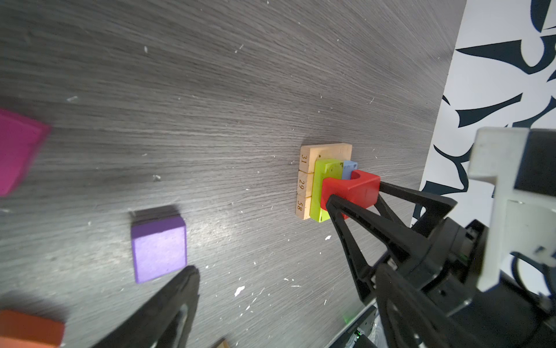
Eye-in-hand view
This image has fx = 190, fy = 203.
To keep a napkin apart from the purple cube at (159, 245), which side of the photo, right or left, should it be placed on?
A: right B: left
Answer: A: right
After rotating the image 360 degrees, is the light blue block at (350, 166) on the left or right of the purple cube at (159, 245)?
A: left B: right
Answer: B: right
If you index the photo as a matrix with rows counted from the top, does the lime green block at (329, 168) sit in a later row than the purple cube at (159, 245)?
A: no B: yes
Answer: A: no
If the photo is cropped starting at the lower edge, would the purple cube at (159, 245) be removed before the lime green block at (329, 168)?
A: no B: yes
Answer: B: yes
Would a sideways shift to the camera's right take the gripper toward or away from the red block at (358, 190)?
A: toward B: away from
Answer: A: toward
